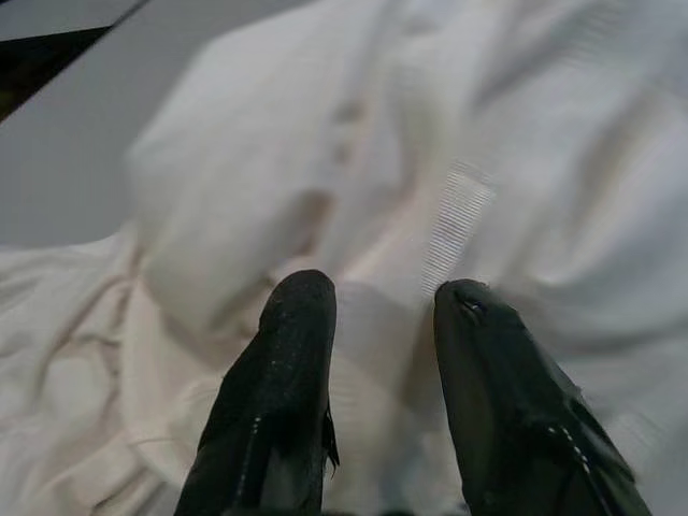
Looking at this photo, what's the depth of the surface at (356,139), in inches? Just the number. 4.5
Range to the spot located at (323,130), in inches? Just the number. 4.6
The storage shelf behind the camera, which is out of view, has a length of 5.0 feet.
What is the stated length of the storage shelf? 5.0 feet
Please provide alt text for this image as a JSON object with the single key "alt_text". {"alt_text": "Dark gripper fingers positioned over crumpled pale fabric on a grey surface."}
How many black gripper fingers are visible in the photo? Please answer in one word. Two
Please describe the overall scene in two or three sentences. The photo shows a close view of crumpled white and cream fabric lying on a plain grey surface. Dark gripper fingers extend from the bottom edge towards the fabric. The image is somewhat blurred, and a dark area is visible in the upper left corner.
